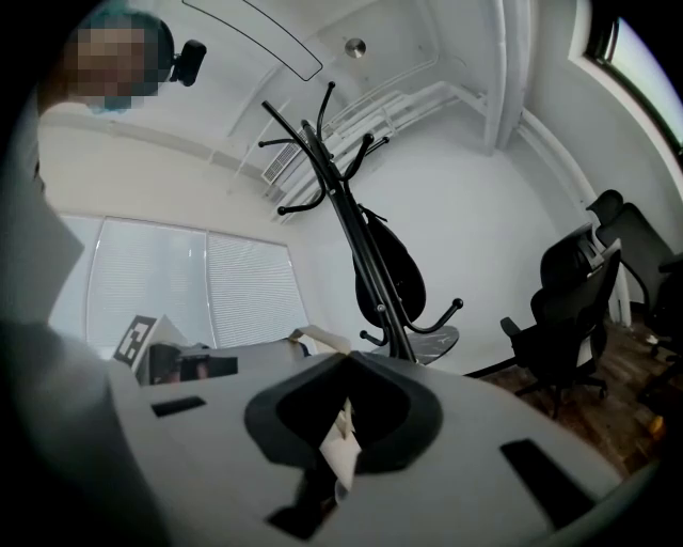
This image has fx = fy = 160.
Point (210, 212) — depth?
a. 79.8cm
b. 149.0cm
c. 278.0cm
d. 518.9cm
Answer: b
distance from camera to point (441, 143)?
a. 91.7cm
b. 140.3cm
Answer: b
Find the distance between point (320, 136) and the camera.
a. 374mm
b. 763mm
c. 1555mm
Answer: a
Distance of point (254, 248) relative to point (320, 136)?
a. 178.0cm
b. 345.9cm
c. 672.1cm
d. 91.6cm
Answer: a
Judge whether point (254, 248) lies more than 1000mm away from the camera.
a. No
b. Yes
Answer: b
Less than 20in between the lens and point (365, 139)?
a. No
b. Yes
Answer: b
